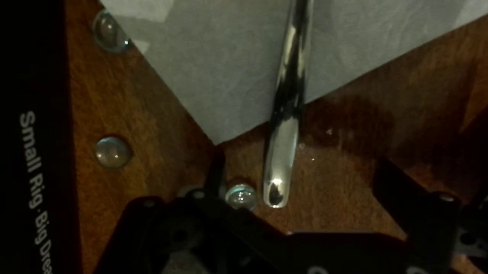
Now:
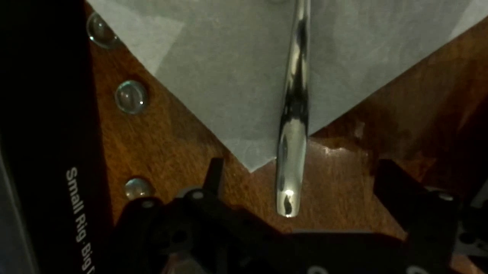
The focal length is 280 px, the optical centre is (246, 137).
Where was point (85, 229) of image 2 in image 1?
[42, 194]
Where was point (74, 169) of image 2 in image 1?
[31, 113]
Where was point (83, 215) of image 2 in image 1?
[40, 176]
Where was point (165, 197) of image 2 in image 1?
[145, 163]
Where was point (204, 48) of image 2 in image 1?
out of view
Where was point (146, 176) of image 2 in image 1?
[124, 135]
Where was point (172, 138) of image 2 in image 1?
[161, 91]
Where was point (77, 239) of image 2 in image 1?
[31, 206]
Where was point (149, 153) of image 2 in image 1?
[130, 107]
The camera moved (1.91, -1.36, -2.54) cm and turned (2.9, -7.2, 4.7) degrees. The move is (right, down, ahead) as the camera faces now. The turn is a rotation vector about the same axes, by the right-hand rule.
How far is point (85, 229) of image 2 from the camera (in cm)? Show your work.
Match in image 1: (42, 194)
Lens distortion: small
Without the rotation = (42, 194) rotated by (-2.9, 7.2, -4.7) degrees = (95, 218)
Parallax in y = 218 − 229 = -11 px
Pixels from centre = 218 − 137 = 81 px
Depth = (focal length × move down − pixels from centre × move ahead) / parallax = (280 × (-1.36) − 81 × (-2.54)) / (-11) = (-380.8 − (-205.74)) / (-11) = -175.06 / (-11) = 15.9 cm
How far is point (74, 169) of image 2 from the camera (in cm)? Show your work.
Match in image 1: (31, 113)
Lens distortion: small
Without the rotation = (31, 113) rotated by (-2.9, 7.2, -4.7) degrees = (82, 143)
Parallax in y = 143 − 169 = -26 px
Pixels from centre = 143 − 137 = 6 px
Depth = (focal length × move down − pixels from centre × move ahead) / parallax = (280 × (-1.36) − 6 × (-2.54)) / (-26) = (-380.8 − (-15.24)) / (-26) = -365.56 / (-26) = 14.1 cm
